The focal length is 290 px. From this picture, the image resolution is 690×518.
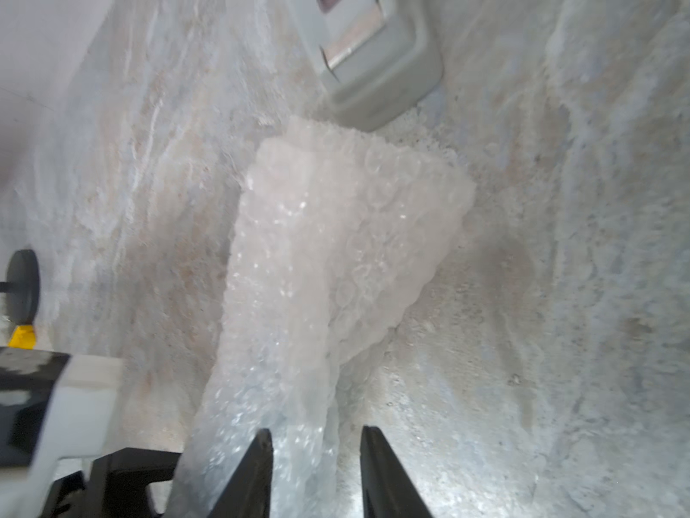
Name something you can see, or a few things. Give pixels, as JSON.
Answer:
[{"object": "bubble wrap", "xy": [342, 246]}]

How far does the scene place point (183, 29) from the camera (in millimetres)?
247

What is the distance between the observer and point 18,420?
0.097 meters

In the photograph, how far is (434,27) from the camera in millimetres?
150

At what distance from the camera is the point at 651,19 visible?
0.381 ft

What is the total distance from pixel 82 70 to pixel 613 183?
0.534 meters

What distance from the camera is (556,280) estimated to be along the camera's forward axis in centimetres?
12.3

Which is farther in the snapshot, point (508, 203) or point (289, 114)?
point (289, 114)

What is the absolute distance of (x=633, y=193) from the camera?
0.376ft

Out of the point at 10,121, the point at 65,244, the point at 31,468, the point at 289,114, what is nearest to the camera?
the point at 31,468

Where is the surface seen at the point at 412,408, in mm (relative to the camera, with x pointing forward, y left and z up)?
(144, -32, -69)

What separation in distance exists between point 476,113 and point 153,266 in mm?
274

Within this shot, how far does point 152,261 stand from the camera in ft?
0.846

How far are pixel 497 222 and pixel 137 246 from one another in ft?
1.005

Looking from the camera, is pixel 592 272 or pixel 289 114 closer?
pixel 592 272

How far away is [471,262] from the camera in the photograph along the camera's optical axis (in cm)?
13.6

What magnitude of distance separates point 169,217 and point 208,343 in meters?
0.114

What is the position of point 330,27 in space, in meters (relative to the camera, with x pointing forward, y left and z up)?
(0.140, 0.008, 0.101)
